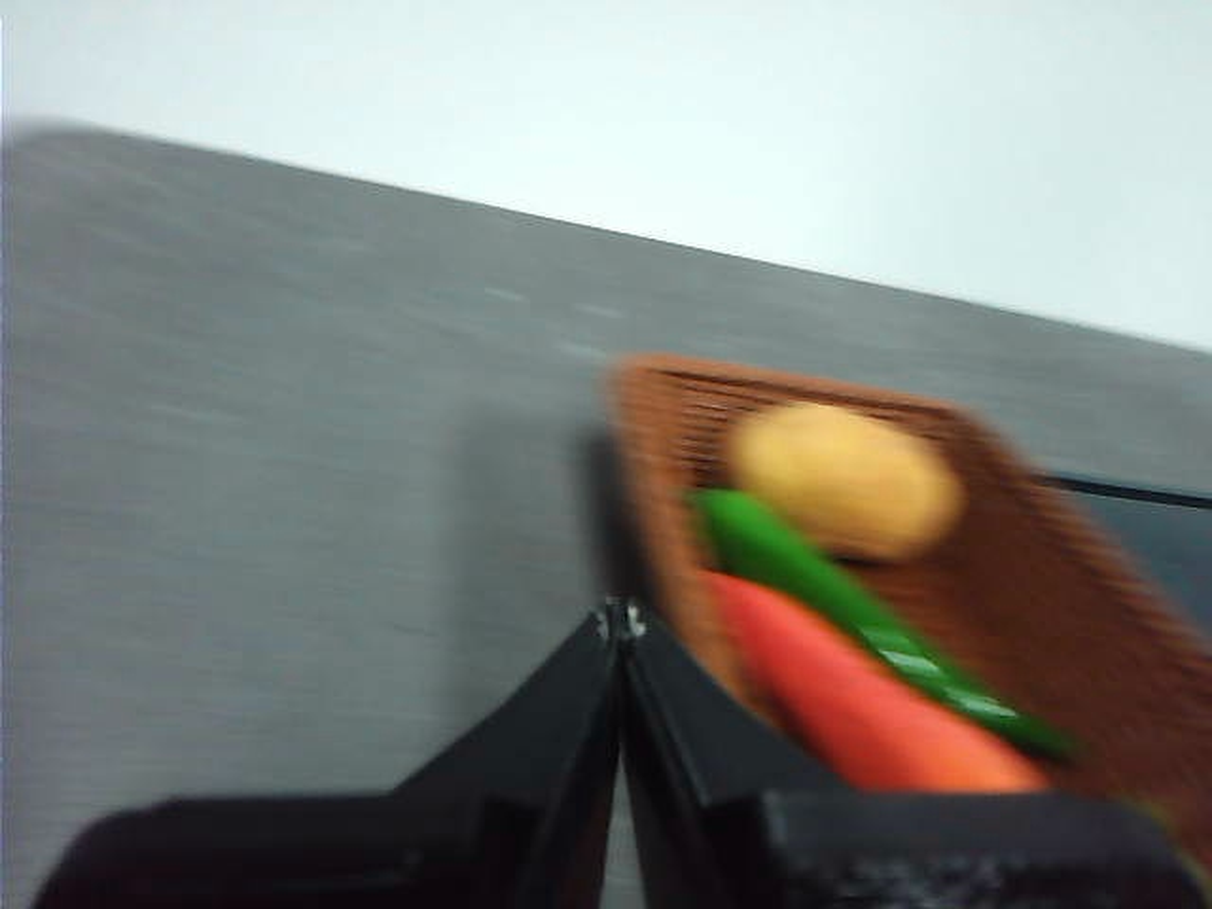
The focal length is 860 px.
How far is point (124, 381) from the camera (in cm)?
37.0
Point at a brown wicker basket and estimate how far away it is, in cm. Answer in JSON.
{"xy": [1061, 570], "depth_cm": 34.3}
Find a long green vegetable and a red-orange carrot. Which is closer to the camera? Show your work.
Long green vegetable: at (834, 597), depth ≈ 31.1 cm
Red-orange carrot: at (862, 703), depth ≈ 26.1 cm
Compare the depths: 26.1 < 31.1
Closer: red-orange carrot
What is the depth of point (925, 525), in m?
0.36
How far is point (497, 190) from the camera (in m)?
0.72
